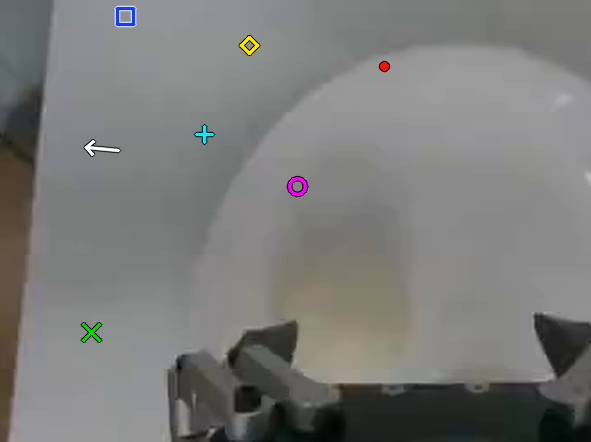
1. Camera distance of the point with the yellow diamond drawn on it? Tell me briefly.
344 mm from the camera.
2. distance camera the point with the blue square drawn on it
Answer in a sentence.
The depth is 339 mm.
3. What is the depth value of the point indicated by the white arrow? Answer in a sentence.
The point indicated by the white arrow sits about 339 mm away.
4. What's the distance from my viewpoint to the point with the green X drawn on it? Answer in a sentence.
The depth is 341 mm.
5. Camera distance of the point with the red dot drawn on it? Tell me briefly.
Estimated at 333 mm.
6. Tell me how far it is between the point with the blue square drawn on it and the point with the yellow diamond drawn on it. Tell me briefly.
Roughly 67 mm in a straight line.
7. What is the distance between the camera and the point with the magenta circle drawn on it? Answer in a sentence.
Its depth is about 334 mm.
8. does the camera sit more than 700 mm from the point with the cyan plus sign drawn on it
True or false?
false
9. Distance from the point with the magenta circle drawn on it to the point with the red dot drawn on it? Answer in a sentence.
That's roughly 85 mm.
